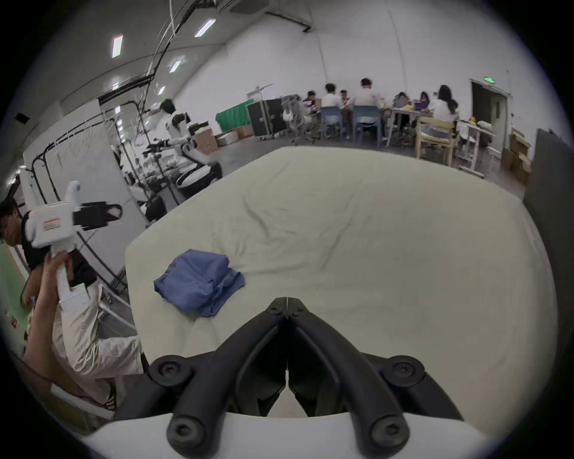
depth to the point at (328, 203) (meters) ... 0.58
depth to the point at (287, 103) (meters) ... 2.87
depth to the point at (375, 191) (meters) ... 0.58
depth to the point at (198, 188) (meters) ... 2.18
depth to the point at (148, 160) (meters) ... 3.20
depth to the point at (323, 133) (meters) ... 3.31
